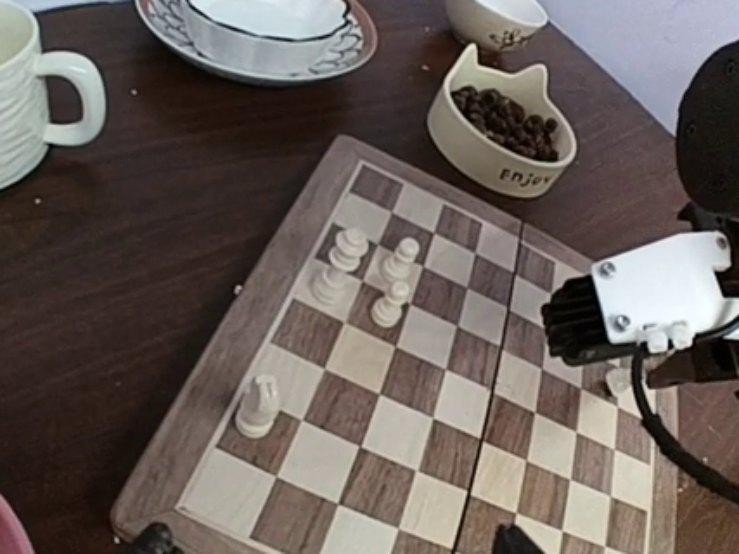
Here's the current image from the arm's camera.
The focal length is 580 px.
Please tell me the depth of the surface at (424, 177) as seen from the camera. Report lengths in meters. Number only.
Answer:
0.396
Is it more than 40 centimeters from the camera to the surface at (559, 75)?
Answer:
Yes
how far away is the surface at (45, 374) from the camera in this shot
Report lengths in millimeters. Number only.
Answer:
252
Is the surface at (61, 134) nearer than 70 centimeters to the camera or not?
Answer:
Yes
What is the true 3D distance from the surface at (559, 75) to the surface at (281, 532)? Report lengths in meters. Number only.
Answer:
0.604
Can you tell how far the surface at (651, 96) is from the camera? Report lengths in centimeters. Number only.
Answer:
73.3
